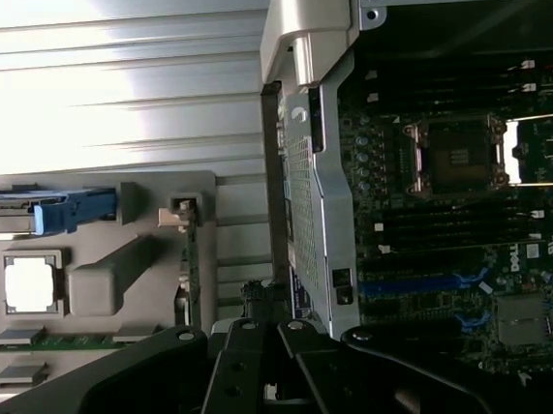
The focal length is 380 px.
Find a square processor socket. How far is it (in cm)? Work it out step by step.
Pixel: (458, 160)
Edge pixels: (412, 159), (503, 154)
Size in the image = sqrt((503 - 412)^2 + (159 - 154)^2) = 91 px
Real size ≈ 8.4 cm
Depth = focal length * real size / size in the image = 380 * 8.4 / 91 = 35.1 cm
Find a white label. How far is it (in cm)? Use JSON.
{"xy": [531, 249], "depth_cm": 35.9}
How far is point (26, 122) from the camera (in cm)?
36.9
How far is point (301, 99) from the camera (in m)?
0.217
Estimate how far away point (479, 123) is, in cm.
35.2
